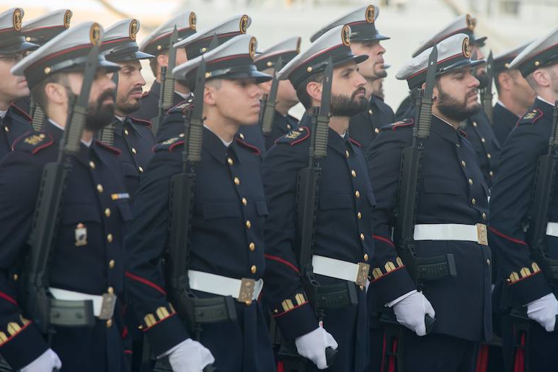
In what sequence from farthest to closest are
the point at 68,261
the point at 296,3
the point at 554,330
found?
the point at 296,3
the point at 554,330
the point at 68,261

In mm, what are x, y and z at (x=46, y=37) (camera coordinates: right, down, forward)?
(-1168, -742, 11019)

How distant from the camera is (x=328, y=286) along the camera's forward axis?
9.31 metres

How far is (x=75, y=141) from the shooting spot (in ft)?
23.8

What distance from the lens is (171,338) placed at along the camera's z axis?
7.82 meters

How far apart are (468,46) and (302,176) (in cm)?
205

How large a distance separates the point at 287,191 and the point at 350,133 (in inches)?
133

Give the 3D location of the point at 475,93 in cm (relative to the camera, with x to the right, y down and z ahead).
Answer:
(97, -46, 1083)

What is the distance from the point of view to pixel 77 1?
156ft

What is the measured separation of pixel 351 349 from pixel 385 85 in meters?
11.5

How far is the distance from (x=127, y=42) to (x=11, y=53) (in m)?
1.23

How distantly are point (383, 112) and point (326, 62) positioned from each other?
3.23m

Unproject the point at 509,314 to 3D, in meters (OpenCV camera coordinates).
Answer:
(1.20, 0.67, 11.48)

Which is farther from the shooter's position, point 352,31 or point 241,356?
point 352,31

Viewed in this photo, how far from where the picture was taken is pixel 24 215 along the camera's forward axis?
284 inches

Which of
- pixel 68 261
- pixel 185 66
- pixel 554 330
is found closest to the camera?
pixel 68 261

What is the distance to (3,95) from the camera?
9613mm

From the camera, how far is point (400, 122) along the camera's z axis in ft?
34.9

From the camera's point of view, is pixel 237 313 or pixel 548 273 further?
pixel 548 273

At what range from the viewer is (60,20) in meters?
11.1

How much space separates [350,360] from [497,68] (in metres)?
5.53

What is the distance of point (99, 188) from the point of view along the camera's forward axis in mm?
7596
